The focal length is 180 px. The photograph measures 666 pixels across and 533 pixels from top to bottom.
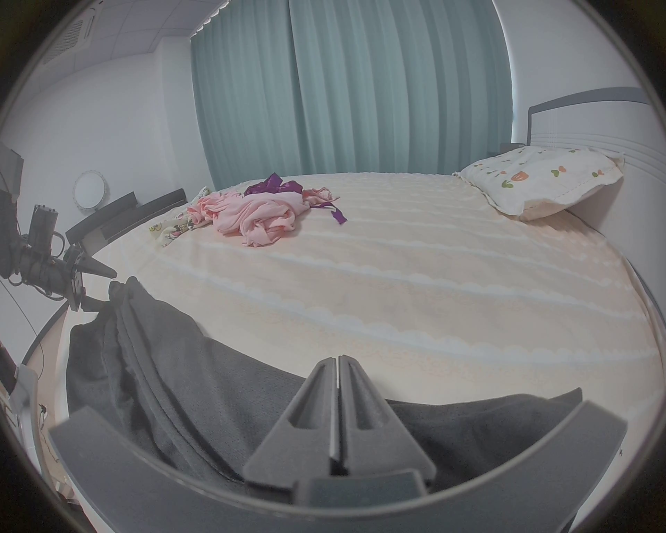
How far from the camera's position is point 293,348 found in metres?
0.132

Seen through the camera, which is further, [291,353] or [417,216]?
[417,216]

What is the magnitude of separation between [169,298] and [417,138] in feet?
4.911

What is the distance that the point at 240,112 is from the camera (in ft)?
4.501

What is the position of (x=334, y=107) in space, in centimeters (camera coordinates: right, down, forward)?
(1.9, -122.4, 110.7)

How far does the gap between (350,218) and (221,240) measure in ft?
0.894

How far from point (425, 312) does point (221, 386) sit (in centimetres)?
17.1

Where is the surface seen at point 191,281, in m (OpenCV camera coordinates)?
(-0.210, 0.022, 0.224)

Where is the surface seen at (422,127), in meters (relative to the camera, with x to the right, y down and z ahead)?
(0.621, -0.949, 0.964)

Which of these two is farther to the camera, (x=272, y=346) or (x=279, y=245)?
(x=279, y=245)

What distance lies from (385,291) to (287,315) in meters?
0.098

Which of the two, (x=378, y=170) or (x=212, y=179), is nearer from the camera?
(x=378, y=170)

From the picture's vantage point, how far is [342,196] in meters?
0.512

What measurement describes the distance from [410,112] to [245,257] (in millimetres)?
1407

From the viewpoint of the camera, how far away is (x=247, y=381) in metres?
0.103

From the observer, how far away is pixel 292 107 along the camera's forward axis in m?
1.183

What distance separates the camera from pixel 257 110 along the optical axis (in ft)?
4.268

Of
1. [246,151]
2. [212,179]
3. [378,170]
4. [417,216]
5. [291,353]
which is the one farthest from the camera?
[212,179]

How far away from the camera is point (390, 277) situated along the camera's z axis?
0.191 m

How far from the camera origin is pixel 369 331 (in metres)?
0.139

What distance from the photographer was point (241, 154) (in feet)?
5.449

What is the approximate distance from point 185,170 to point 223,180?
1.884 feet

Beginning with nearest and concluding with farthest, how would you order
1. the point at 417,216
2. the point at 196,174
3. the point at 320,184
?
1. the point at 417,216
2. the point at 320,184
3. the point at 196,174
